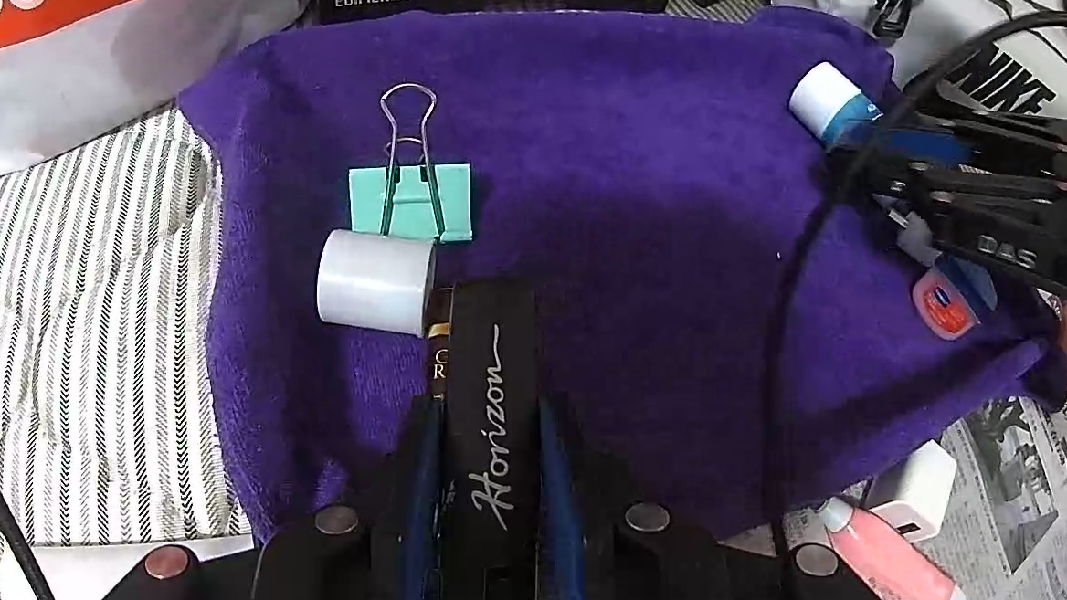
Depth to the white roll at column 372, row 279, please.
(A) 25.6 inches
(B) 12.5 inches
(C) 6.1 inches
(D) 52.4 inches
(C) 6.1 inches
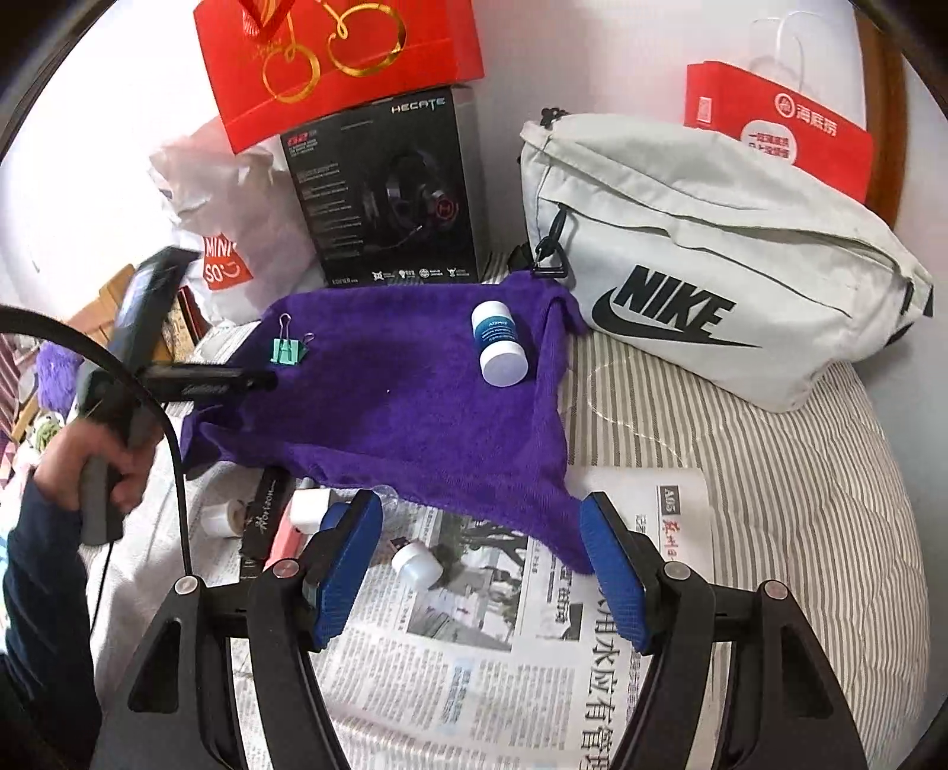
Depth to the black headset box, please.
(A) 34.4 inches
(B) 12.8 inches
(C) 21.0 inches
(B) 12.8 inches
